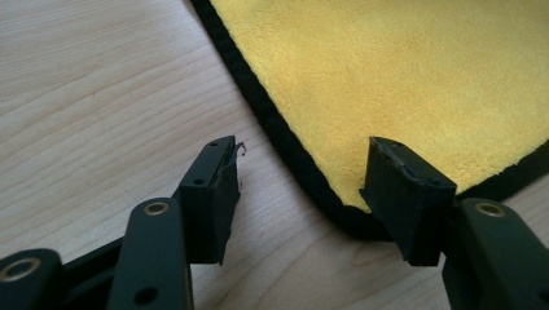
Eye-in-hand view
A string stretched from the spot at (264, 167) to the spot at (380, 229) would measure 4.9 cm.
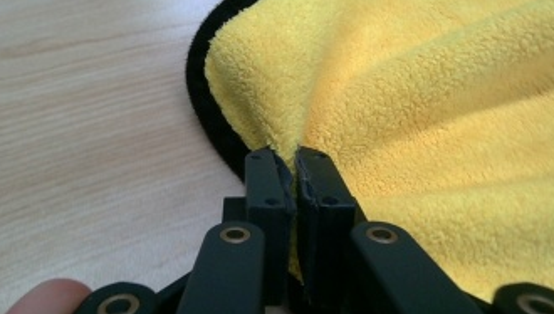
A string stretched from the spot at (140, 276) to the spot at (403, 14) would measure 14.1 cm.
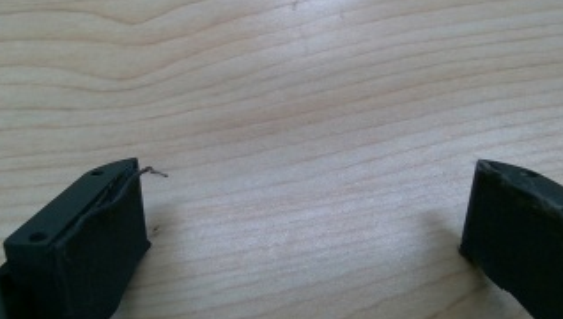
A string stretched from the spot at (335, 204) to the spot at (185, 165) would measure 4.4 cm.
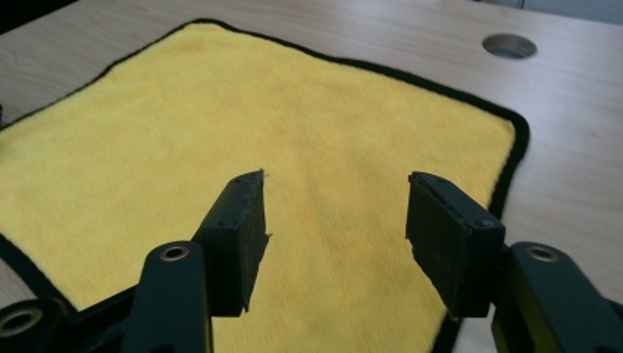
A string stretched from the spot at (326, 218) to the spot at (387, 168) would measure 6.0 cm.
